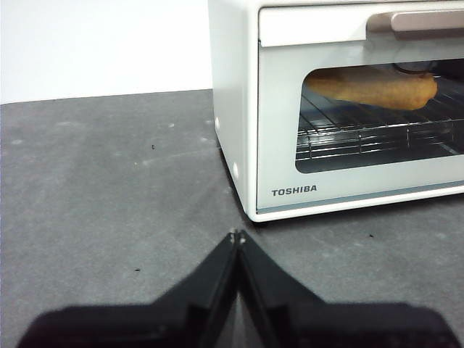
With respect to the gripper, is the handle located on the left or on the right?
right
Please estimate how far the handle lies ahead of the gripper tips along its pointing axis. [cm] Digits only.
11.8
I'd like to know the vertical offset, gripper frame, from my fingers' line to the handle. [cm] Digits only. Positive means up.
8.7
